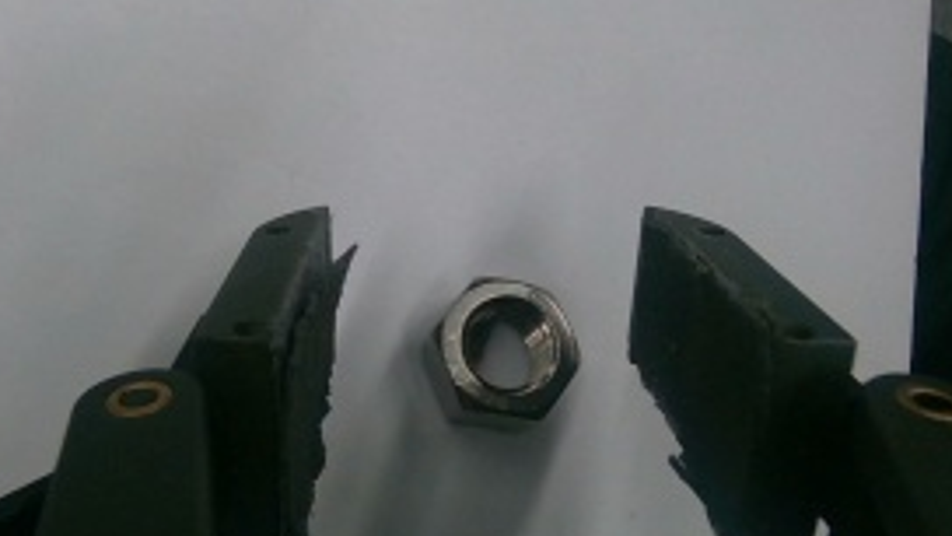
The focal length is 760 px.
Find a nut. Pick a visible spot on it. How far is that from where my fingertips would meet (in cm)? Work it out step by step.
Where the fingertips would meet: at (485, 271), depth ~ 11.4 cm
Nut: at (509, 303), depth ~ 11.7 cm
Forward = object depth - fingertip depth = 11.7 - 11.4 = 0.3 cm
Right of the fingertips ~ 0.4 cm
Down from the fingertips ~ 0.5 cm
Total distance = sqrt(forward**2 + right**2 + down**2) = sqrt(0.3**2 + 0.4**2 + 0.5**2) = 0.7 cm
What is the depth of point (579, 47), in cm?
15.4
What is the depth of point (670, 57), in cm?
15.8
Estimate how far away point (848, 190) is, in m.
0.153
